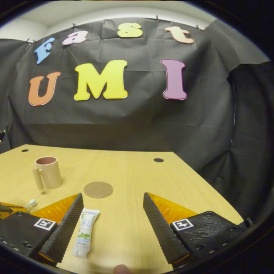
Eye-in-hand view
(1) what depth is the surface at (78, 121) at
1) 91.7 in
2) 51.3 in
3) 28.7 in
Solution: 3
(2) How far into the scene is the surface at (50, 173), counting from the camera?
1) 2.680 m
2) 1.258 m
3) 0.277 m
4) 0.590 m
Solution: 3
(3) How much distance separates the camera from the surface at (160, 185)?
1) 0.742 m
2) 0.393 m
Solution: 2
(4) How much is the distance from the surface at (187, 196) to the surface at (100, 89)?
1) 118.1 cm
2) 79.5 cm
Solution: 2
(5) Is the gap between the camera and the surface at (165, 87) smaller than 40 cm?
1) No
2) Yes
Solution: 1
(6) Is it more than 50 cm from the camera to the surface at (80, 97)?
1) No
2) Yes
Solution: 2
